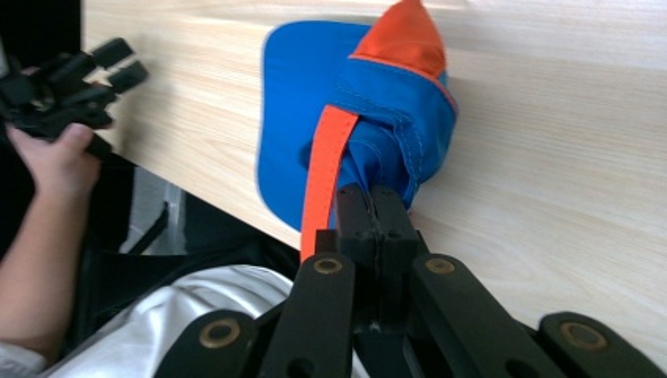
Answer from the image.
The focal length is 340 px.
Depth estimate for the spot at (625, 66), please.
Estimated at 18.0 cm.
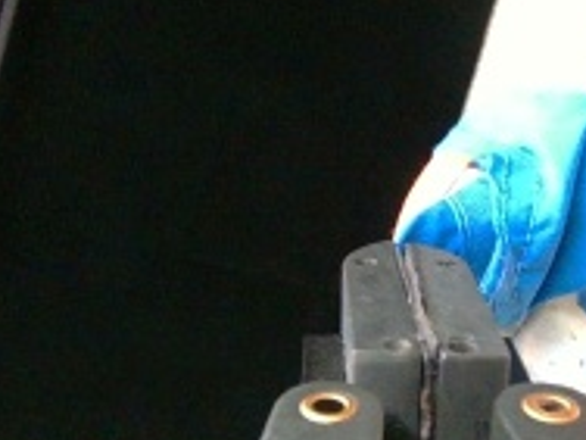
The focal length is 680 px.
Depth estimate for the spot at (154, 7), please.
Estimated at 109.8 cm.
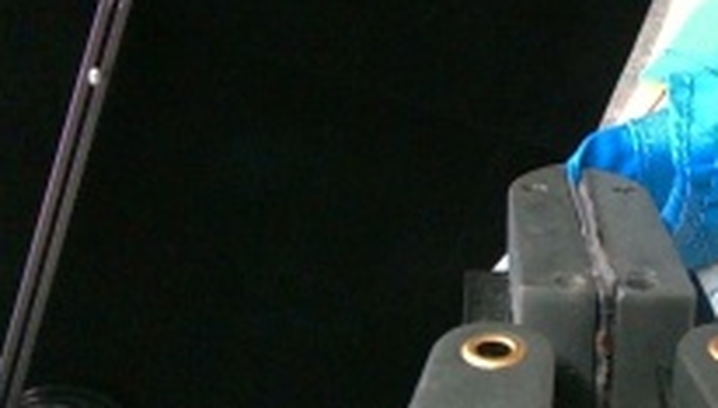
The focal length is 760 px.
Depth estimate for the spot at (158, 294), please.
Estimated at 132.8 cm.
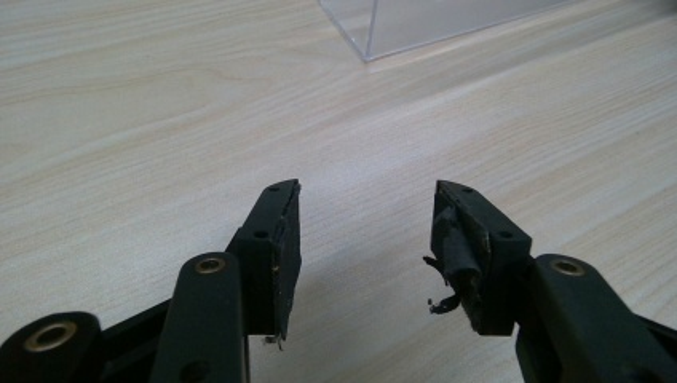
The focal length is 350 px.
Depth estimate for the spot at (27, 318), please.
Estimated at 11.8 cm.
